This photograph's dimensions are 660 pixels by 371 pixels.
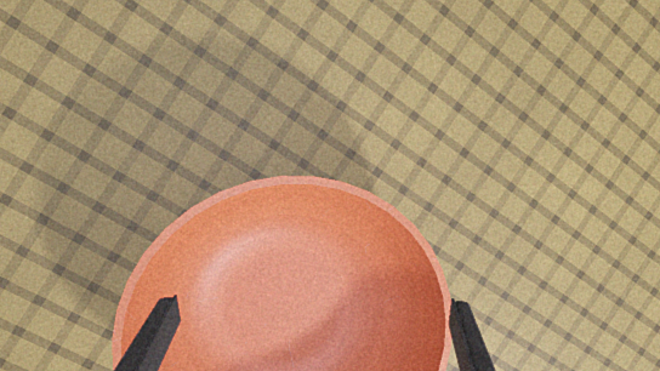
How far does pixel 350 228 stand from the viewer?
22.5 centimetres

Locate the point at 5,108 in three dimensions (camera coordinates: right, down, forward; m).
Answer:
(-0.127, -0.030, 0.207)

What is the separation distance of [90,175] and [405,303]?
0.476ft

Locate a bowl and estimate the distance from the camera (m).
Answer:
(292, 306), 0.235 m

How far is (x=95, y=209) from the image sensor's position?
21.8 centimetres

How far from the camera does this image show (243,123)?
0.224 meters

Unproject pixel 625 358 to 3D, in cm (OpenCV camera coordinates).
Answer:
(16.4, 9.6, 27.9)

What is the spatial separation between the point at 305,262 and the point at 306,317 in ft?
0.086

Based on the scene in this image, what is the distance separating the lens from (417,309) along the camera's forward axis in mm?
224

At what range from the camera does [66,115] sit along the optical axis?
0.693 feet

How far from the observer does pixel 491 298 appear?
0.258 meters

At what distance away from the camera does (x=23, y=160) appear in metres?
0.210

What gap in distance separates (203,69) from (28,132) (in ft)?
0.240

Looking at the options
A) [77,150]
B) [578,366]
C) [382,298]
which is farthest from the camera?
[578,366]

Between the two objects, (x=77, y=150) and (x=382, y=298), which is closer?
(x=77, y=150)

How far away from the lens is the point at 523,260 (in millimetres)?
259

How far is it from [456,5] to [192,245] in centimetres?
15.8

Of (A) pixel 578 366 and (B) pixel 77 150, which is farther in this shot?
(A) pixel 578 366
